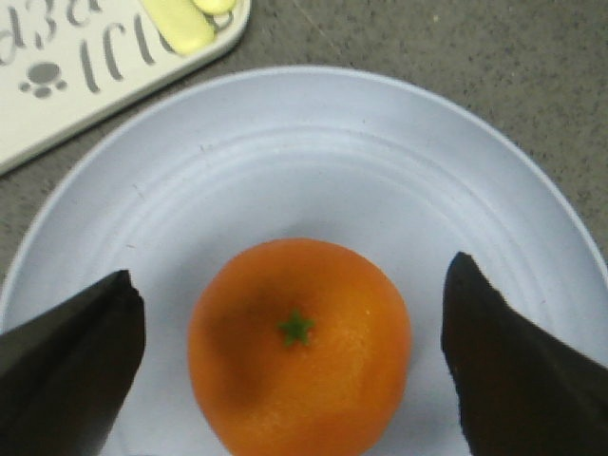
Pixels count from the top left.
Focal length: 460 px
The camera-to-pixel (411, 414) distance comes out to 0.185 m.
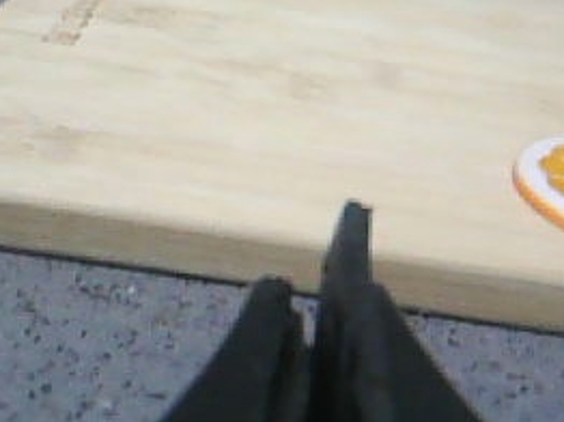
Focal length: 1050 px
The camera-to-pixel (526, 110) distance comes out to 0.325 m.
